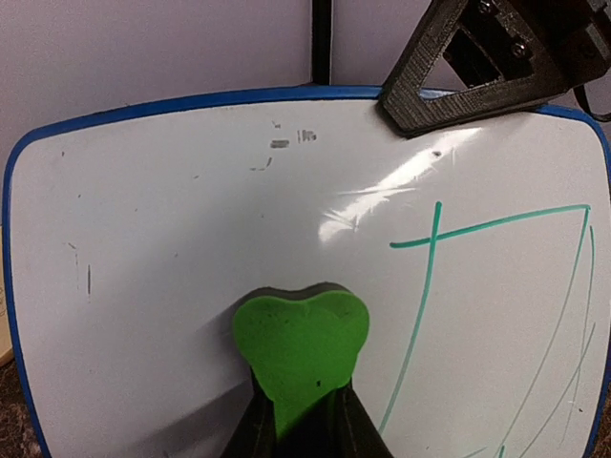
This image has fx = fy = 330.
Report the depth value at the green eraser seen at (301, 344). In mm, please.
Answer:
around 87 mm
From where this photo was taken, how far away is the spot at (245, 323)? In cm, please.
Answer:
around 8.7 cm
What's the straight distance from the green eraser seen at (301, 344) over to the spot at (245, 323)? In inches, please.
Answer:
around 0.6 in
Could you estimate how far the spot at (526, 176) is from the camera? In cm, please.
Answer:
around 11.1 cm
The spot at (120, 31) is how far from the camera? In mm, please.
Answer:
around 367 mm
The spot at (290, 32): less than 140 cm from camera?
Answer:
yes
